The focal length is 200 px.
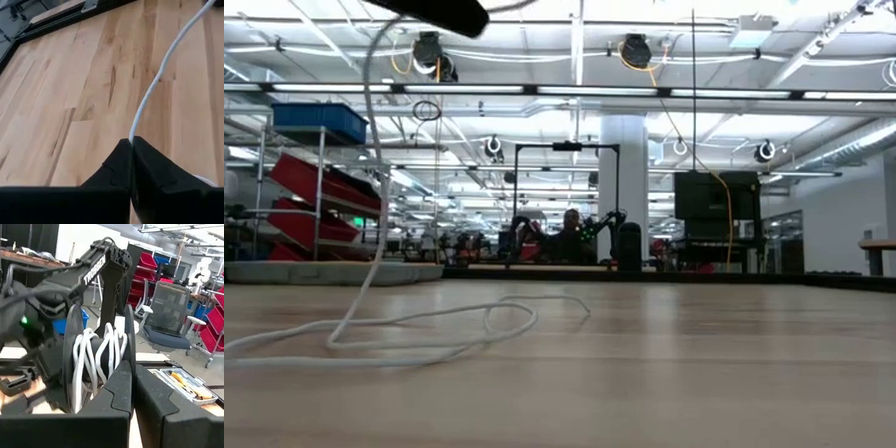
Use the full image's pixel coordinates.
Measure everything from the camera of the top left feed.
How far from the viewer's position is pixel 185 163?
0.743ft

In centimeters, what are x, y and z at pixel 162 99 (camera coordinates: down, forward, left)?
(-1.8, 29.3, -7.3)

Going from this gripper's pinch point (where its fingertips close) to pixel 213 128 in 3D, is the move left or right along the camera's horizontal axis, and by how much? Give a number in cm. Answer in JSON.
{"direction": "right", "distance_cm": 11.0}

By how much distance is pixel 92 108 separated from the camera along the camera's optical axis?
34.9 centimetres

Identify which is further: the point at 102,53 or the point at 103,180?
the point at 102,53

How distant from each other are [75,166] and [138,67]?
7.80 inches

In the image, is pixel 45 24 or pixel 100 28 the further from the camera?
pixel 45 24

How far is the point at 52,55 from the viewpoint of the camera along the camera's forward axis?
1.762ft

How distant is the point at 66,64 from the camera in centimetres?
47.5

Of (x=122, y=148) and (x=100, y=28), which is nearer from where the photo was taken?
(x=122, y=148)

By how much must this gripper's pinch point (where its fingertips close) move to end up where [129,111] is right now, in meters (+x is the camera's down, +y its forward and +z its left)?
(-0.021, 0.199, -0.017)

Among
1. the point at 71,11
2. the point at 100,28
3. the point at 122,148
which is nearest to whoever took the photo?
the point at 122,148

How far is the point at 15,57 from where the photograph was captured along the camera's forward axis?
647 millimetres

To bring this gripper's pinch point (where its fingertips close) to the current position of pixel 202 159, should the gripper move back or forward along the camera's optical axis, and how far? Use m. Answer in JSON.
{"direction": "forward", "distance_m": 0.112}

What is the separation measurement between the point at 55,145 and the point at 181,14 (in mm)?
342

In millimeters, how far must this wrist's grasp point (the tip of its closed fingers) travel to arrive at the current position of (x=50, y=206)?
79

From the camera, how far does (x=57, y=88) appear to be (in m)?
0.434

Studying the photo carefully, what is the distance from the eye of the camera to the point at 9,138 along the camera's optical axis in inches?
15.93

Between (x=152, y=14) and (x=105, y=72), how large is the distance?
0.176 meters

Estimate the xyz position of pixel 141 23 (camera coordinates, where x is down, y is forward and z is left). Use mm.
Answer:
(-191, 435, -62)

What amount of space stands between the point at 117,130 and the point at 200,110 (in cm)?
11.6

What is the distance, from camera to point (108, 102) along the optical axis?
340 mm

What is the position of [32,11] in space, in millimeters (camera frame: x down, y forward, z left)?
(-1705, 3395, 1346)

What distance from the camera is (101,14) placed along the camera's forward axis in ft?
1.794

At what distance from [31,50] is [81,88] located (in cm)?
32.6

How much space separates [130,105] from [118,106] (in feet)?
0.075

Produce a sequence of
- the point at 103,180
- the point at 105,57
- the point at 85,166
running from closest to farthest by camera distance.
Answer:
the point at 103,180, the point at 85,166, the point at 105,57
